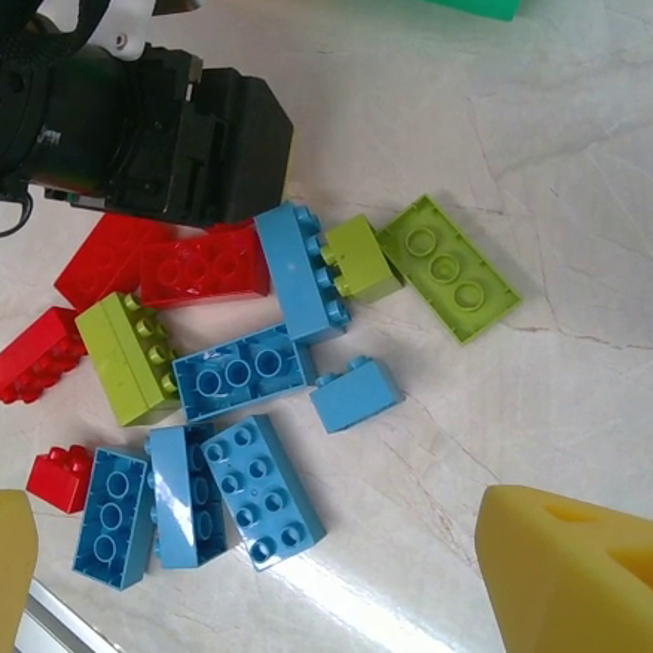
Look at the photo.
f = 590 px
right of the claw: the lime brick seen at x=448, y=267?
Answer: Yes.
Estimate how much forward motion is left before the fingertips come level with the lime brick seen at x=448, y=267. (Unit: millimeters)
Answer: ~172 millimeters.
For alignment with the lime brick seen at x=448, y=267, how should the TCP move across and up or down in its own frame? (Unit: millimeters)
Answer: Right by 88 millimeters, down by 30 millimeters.
